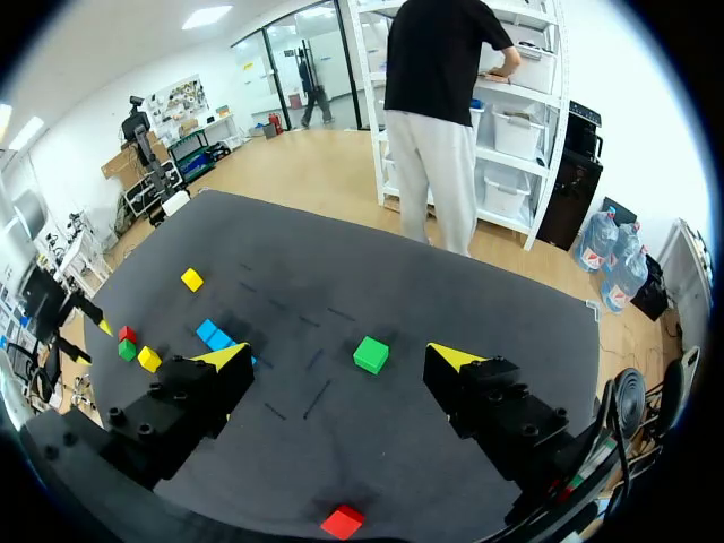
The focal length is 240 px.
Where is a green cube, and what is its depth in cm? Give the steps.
Pixel: (370, 355)
Endpoints: (364, 368), (378, 341)
Span in pixels = √((378 - 364)² + (368 - 341)²) = 30 px
Real span ≈ 3.4 cm
Distance from the camera = focal length · real span / span in pixels = 240 · 3.4 / 30 = 27.2 cm
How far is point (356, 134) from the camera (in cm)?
293.4
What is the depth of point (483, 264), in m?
0.348
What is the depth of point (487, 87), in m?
0.759
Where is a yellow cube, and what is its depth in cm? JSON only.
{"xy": [192, 279], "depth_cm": 39.9}
